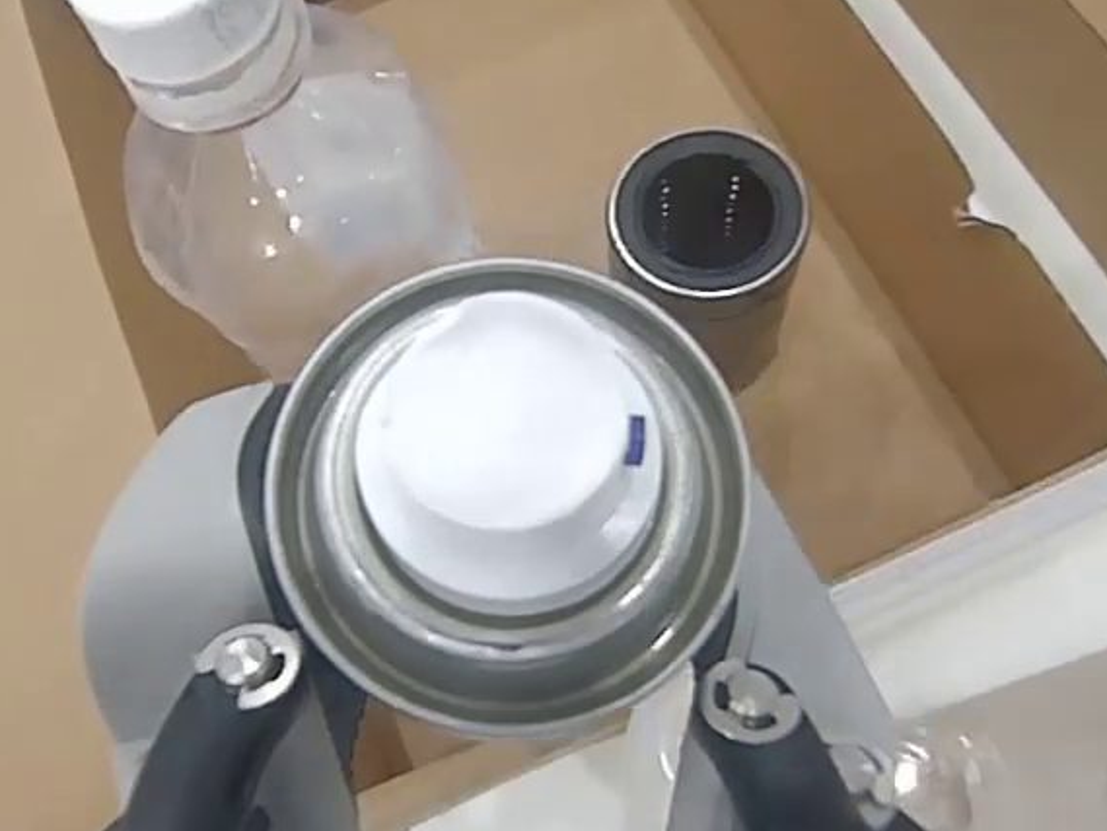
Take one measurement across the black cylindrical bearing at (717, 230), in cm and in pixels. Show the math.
Physical size ≈ 5.5 cm
Edges: (638, 153), (785, 297)
Size in the image = sqrt((785 - 638)^2 + (297 - 153)^2) = 206 px
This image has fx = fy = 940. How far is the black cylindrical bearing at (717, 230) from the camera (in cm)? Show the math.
Distance from the camera = focal length * physical size / size in the image = 940 * 5.5 / 206 = 25.1 cm
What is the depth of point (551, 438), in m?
0.086
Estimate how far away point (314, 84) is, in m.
0.163
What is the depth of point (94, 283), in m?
0.261
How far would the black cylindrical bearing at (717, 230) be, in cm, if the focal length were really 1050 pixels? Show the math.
Distance from the camera = focal length * physical size / size in the image = 1050 * 5.5 / 206 = 28.0 cm
